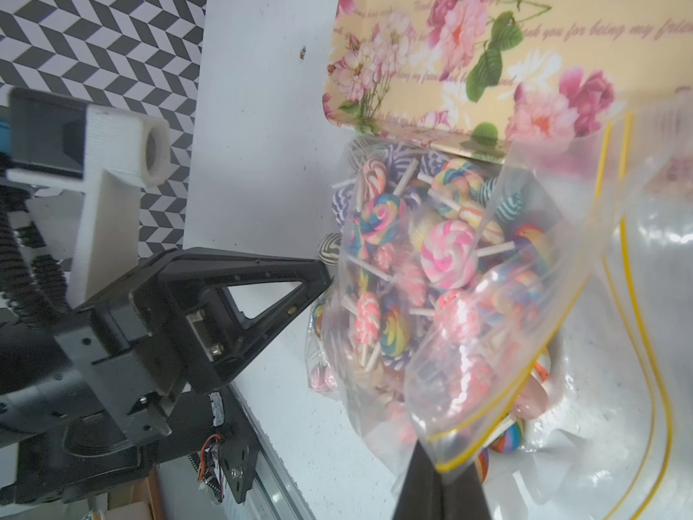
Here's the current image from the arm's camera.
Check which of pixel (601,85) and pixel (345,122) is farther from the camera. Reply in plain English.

Pixel (345,122), I'd say.

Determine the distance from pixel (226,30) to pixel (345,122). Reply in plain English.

approx 33.1 cm

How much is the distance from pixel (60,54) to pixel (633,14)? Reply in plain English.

Just about 64.2 cm.

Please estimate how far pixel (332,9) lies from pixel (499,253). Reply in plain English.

Looks like 23.8 cm.

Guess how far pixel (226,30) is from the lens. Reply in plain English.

About 45.6 cm from the camera.

